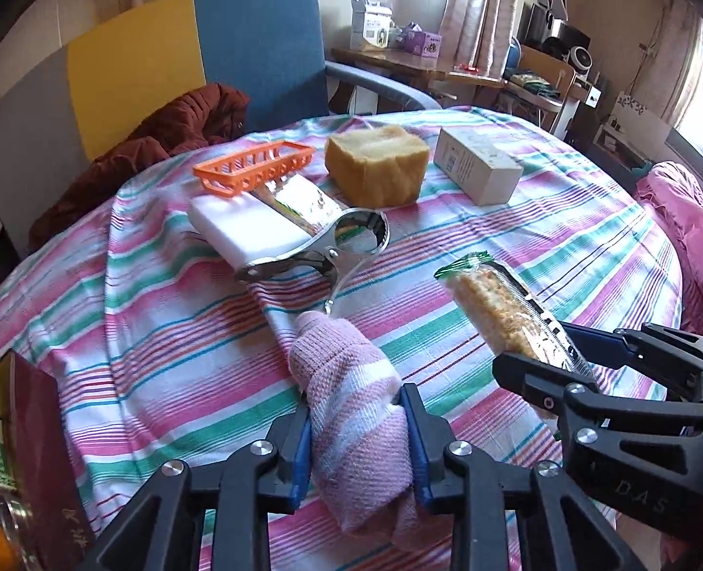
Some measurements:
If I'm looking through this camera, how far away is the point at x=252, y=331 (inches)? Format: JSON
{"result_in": 7.0}
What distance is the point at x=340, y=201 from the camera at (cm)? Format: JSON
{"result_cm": 26.9}
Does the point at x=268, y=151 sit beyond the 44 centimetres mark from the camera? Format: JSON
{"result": false}
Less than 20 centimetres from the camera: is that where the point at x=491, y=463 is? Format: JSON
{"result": true}
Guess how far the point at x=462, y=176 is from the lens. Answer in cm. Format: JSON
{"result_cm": 30.0}
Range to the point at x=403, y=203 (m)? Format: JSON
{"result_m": 0.274}
